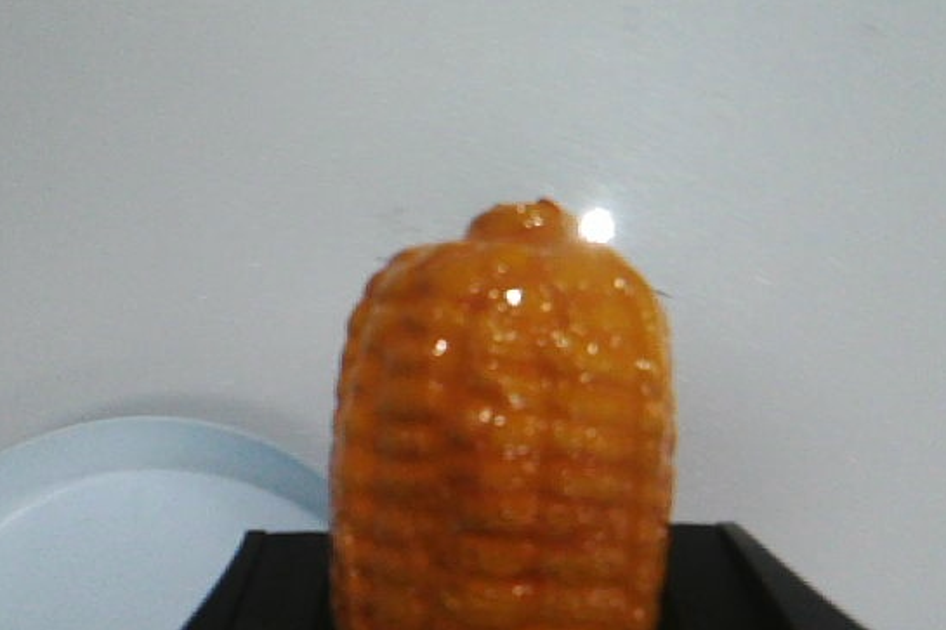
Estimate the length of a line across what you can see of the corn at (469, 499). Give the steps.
Actual size ≈ 3.9 cm
Endpoints: (332, 499), (670, 499)
Size in pixels = 670 − 332 = 338 px
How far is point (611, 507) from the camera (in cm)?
9.1
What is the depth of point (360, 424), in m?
0.095
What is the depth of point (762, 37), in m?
0.313
